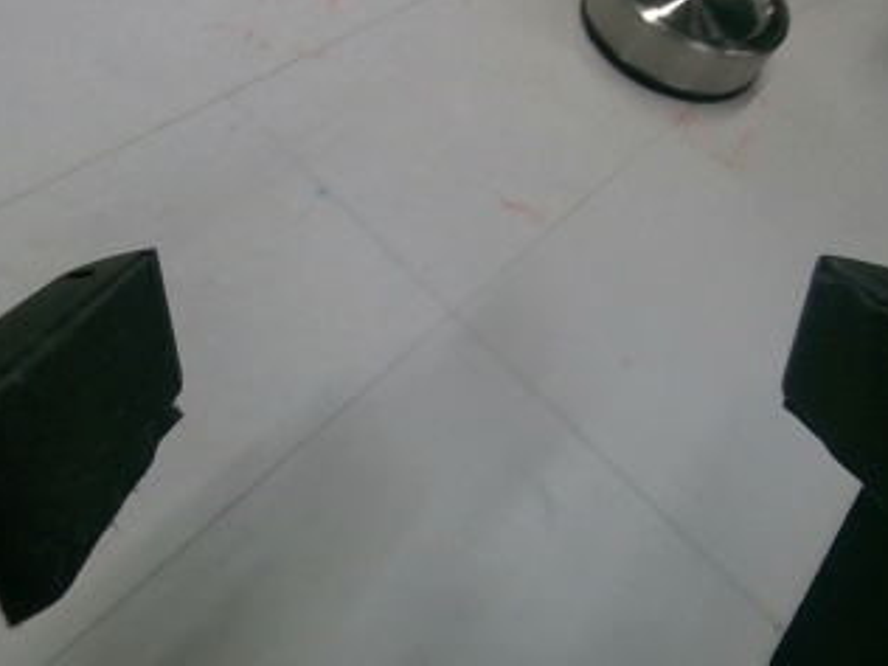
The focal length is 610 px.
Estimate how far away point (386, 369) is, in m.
0.147
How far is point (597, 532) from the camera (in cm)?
14.0
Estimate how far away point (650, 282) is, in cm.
17.7
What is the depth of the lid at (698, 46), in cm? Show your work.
Physical size ≈ 6.2 cm
Edge pixels: (597, 46), (777, 46)
Size in the image = 777 - 597 = 180 px
Distance = focal length · physical size / size in the image = 610 · 6.2 / 180 = 21.0 cm
